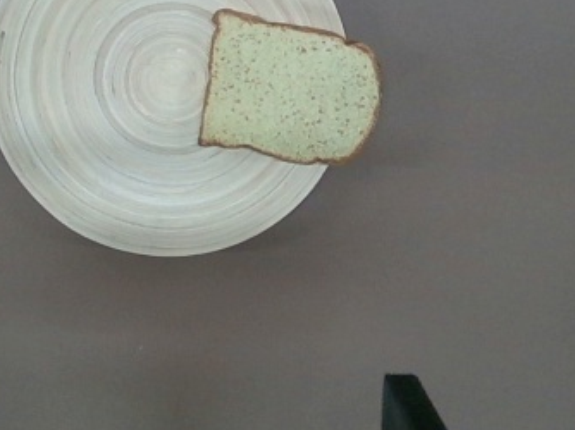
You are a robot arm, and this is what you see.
Can I get the width of the bread near (x=291, y=92)?
1) 21cm
2) 14cm
3) 6cm
4) 9cm
Answer: 2
